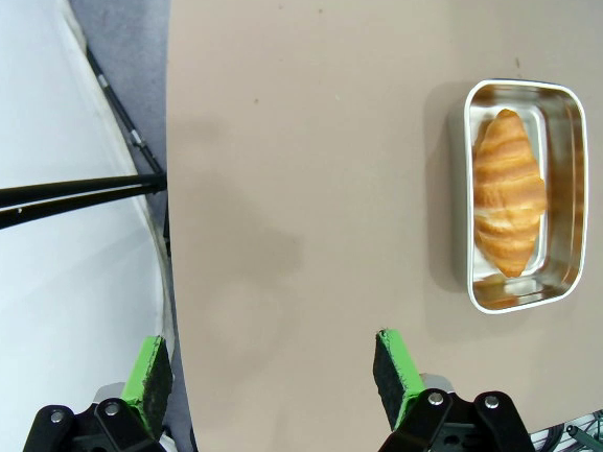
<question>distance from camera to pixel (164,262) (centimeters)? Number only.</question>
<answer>109.7</answer>
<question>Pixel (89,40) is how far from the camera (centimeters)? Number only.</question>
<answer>105.7</answer>
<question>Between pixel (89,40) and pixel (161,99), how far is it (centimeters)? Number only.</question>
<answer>38.2</answer>
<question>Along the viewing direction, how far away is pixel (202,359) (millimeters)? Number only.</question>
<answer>332</answer>
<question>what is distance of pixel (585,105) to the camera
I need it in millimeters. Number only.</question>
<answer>307</answer>
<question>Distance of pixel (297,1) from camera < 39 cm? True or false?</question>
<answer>True.</answer>
